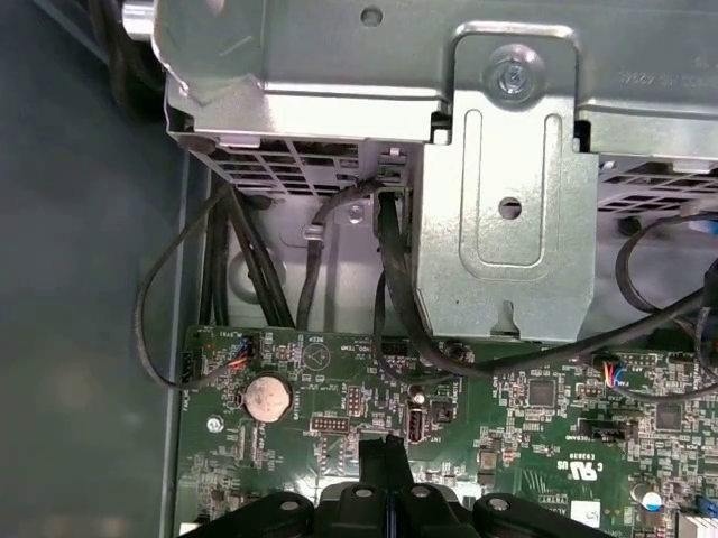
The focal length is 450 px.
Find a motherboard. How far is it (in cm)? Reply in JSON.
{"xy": [546, 436], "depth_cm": 19.9}
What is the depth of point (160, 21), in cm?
10.9
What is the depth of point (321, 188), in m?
0.194
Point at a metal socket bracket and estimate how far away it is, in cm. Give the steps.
Pixel: (505, 204)
Endpoints: (501, 315), (512, 26)
Size in the image = sqrt((512 - 501)^2 + (315 - 26)^2) = 289 px
Real size: about 8.0 cm
Distance from the camera = focal length * real size / size in the image = 450 * 8.0 / 289 = 12.5 cm
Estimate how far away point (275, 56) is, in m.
0.122
